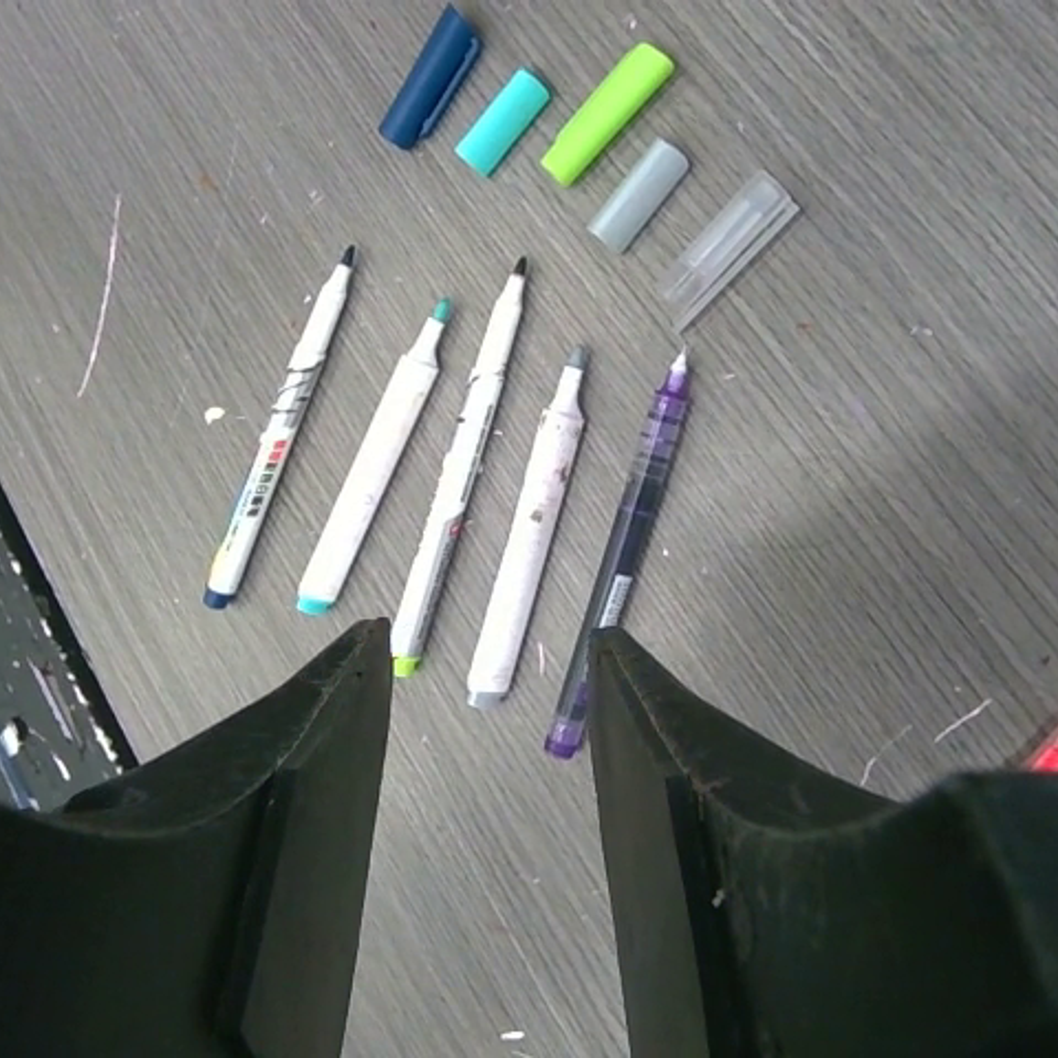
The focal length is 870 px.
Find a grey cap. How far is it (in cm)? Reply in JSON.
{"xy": [655, 175], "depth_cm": 23.0}
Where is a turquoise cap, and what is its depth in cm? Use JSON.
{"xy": [508, 115], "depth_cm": 24.8}
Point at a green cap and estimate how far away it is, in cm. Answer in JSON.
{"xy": [646, 67], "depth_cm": 22.9}
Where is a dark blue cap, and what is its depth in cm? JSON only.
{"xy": [450, 54], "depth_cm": 25.5}
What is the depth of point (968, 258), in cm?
20.8
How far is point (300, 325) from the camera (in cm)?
29.5
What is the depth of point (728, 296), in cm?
23.3
